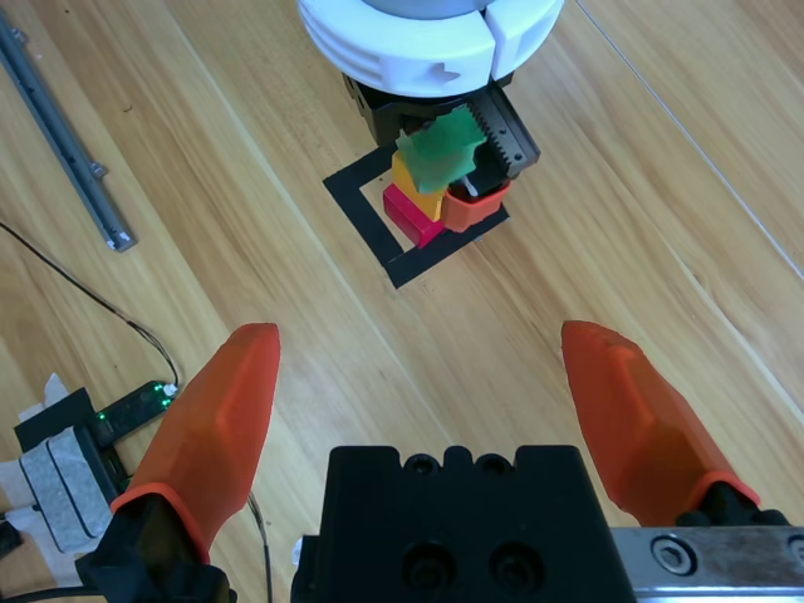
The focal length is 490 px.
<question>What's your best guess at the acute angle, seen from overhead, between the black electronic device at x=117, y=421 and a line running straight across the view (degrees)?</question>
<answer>31</answer>
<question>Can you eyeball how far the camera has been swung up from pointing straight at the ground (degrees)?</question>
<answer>10</answer>
